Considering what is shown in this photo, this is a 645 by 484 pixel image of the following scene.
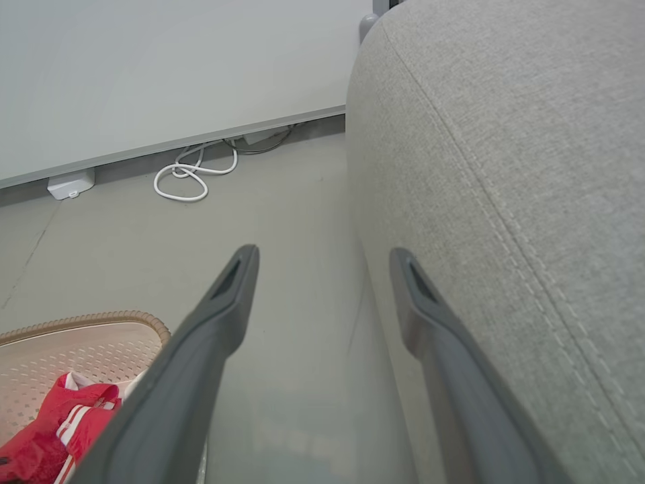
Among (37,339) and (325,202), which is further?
(325,202)

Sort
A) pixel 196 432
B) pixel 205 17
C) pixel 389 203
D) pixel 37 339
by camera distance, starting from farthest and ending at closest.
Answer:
1. pixel 205 17
2. pixel 37 339
3. pixel 389 203
4. pixel 196 432

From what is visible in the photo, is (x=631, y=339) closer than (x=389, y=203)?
Yes

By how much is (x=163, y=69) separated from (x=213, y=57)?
0.306 feet

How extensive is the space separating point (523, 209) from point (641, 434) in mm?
86

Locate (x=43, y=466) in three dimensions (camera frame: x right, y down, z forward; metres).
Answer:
(-0.272, 0.219, 0.305)

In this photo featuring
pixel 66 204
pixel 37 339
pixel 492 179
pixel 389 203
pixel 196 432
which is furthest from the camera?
pixel 66 204

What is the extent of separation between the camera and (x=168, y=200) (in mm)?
695

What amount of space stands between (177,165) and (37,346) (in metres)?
0.487

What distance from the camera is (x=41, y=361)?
0.381 metres

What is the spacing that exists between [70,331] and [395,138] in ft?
1.284

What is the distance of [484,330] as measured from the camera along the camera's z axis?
138 millimetres

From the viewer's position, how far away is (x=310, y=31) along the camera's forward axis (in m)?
0.571

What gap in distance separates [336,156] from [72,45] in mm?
506

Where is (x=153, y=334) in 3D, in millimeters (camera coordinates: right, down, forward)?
(-181, 99, 350)

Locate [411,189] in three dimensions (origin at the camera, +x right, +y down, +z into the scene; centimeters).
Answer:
(5.5, -3.3, 20.2)

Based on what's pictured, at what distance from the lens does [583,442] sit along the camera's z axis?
9.8cm

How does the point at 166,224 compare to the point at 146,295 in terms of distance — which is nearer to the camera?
the point at 146,295

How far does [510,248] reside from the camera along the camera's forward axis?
13.6cm

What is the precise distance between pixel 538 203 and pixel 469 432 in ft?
0.377

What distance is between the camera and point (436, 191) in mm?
179

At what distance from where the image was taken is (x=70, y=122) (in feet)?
2.050

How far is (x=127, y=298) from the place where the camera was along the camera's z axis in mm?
554
